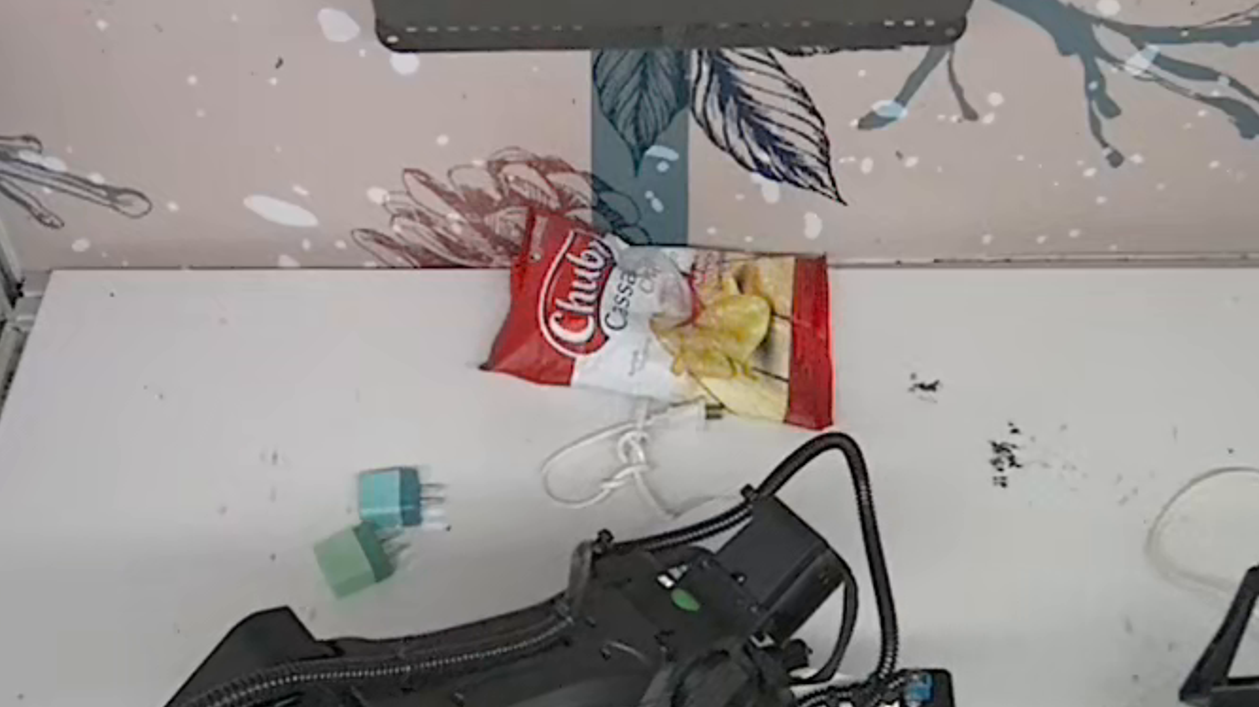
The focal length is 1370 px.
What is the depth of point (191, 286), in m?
1.242
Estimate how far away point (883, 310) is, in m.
1.209
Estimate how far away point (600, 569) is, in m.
0.676
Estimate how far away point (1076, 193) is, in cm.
122.6
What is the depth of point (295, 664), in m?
0.521
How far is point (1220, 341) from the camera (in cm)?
119.1
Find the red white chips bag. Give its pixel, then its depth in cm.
(753, 337), 115.3 cm
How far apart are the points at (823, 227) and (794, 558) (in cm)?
58.9
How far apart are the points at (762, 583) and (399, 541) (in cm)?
40.0
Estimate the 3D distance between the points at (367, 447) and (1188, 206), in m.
0.752
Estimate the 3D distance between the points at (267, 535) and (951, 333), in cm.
58.8
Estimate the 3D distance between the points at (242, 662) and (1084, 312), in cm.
90.9
